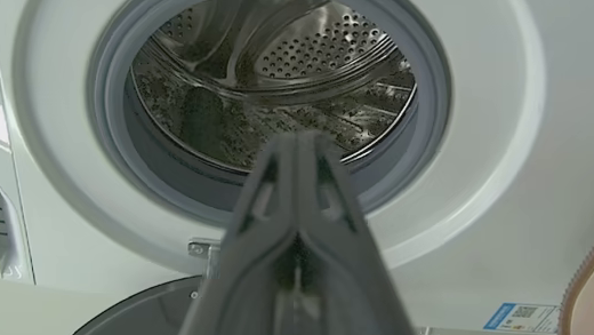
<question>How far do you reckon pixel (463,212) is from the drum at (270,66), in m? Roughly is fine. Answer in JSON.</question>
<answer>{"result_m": 0.44}</answer>
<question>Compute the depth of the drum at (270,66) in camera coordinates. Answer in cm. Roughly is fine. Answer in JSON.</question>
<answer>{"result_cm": 94}</answer>
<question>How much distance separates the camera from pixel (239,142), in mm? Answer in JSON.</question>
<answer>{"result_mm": 875}</answer>
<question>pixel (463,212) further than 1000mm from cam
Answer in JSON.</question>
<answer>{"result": false}</answer>
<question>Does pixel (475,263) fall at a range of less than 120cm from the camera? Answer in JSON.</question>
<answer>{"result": true}</answer>
